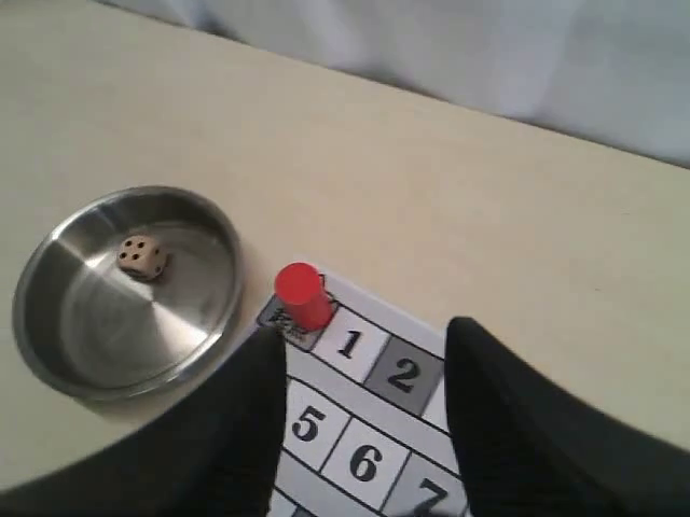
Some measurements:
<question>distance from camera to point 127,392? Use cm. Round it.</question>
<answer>I'd say 37 centimeters.</answer>
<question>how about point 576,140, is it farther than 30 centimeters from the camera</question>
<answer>yes</answer>
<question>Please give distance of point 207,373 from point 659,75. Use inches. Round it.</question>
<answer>Close to 16 inches.</answer>
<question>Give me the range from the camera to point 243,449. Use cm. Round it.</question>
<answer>Point 243,449 sits about 8 centimeters away.</answer>
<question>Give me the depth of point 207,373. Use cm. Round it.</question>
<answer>Close to 41 centimeters.</answer>
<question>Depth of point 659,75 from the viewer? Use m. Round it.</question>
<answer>I'd estimate 0.40 meters.</answer>
